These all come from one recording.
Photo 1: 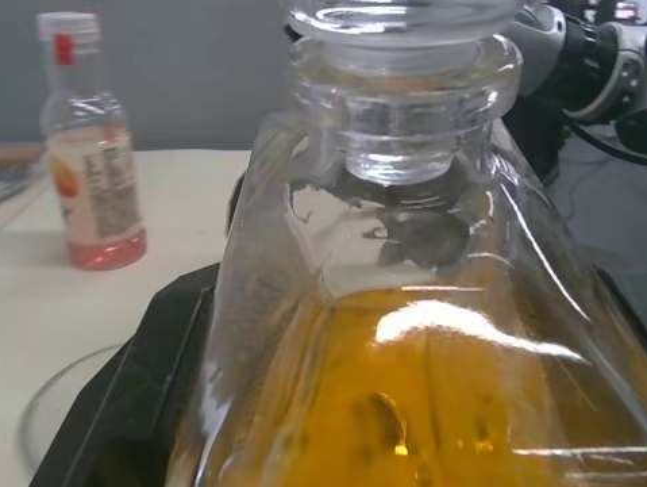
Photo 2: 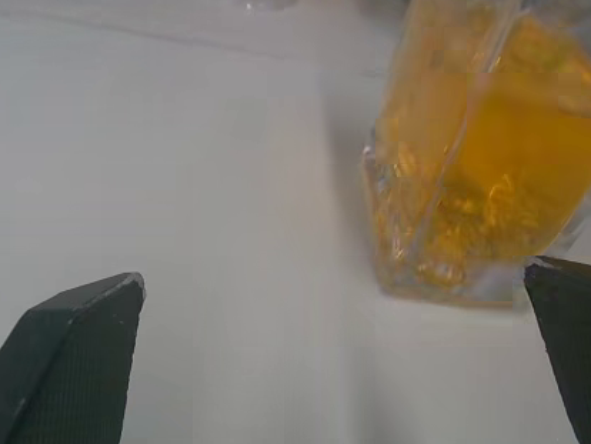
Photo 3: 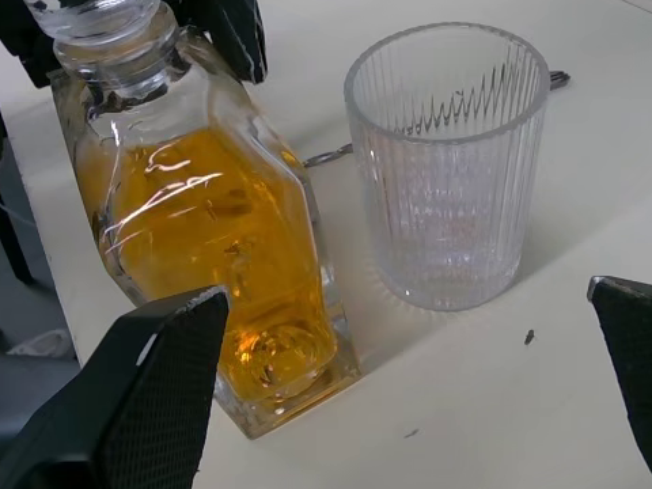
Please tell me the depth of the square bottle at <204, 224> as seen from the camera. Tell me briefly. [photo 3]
5.5 inches.
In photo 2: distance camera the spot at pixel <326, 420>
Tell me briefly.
Looks like 5.9 inches.
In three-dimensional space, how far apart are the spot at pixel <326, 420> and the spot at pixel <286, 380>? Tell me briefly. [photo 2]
Close to 0.6 inches.
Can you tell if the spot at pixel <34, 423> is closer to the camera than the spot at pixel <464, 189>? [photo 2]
Yes.
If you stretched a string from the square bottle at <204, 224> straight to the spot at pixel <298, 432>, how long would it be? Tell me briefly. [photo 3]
My estimate is 4.0 inches.
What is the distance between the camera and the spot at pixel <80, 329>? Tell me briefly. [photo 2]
Maybe 2.9 inches.
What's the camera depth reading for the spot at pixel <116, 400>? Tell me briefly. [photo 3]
Depth: 2.5 inches.
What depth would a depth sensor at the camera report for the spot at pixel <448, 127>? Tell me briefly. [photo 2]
It's about 6.6 inches away.
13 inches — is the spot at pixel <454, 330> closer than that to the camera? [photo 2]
Yes.
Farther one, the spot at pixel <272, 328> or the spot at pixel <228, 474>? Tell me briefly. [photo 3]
That would be the spot at pixel <228, 474>.
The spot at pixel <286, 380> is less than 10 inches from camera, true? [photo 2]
Yes.
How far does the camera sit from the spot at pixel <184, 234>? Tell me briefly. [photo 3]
I'd estimate 5.4 inches.
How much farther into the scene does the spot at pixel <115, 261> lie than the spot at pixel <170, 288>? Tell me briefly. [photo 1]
The gap is 14.1 inches.
